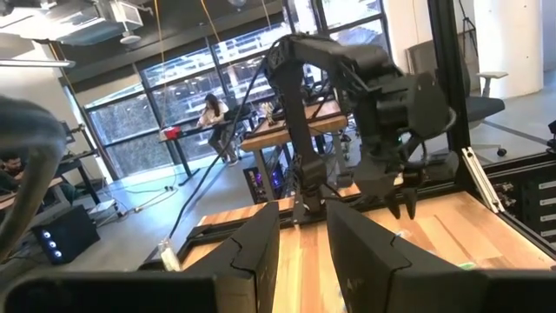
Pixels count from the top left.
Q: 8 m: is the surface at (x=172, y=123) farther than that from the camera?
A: No.
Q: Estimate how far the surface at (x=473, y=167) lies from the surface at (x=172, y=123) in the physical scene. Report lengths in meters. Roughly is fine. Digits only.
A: 4.8
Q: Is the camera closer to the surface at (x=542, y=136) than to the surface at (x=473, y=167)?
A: No.
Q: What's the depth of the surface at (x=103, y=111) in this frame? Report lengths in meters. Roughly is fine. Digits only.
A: 4.8
